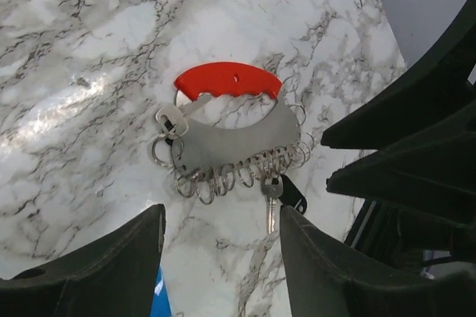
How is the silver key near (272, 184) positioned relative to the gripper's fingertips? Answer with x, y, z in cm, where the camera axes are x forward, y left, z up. (14.8, -4.0, 0.8)
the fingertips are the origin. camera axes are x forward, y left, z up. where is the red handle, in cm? (11.9, 0.5, 9.6)
